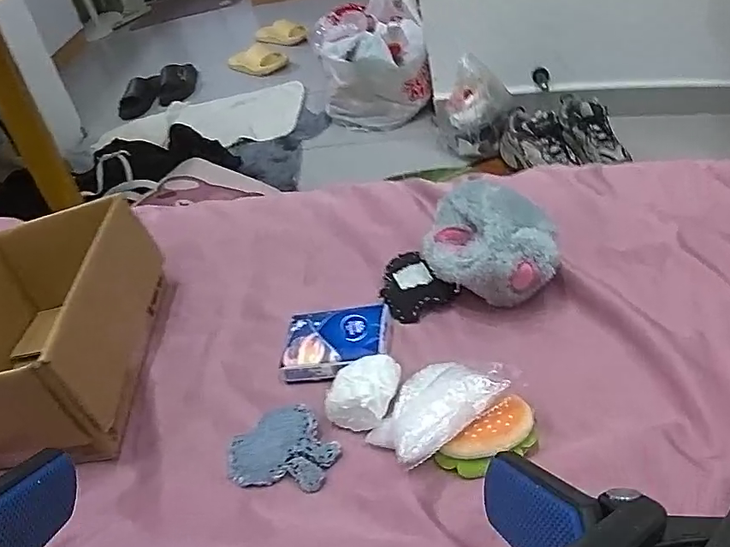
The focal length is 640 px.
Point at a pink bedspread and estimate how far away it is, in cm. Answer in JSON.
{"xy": [675, 355], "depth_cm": 34.0}
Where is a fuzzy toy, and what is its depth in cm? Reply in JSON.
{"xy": [495, 243], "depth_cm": 39.4}
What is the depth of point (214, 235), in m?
0.579
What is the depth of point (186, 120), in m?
1.776
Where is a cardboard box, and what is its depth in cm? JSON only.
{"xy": [86, 317], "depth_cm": 40.7}
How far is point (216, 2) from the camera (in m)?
2.655
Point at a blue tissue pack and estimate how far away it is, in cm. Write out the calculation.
Pixel: (323, 343)
Edges: (284, 351), (388, 336)
Apparent size = √((388 - 284)² + (351 - 336)²) = 105 px
Actual size ≈ 7.1 cm
Depth = focal length × actual size / apparent size = 640 × 7.1 / 105 = 43.3 cm
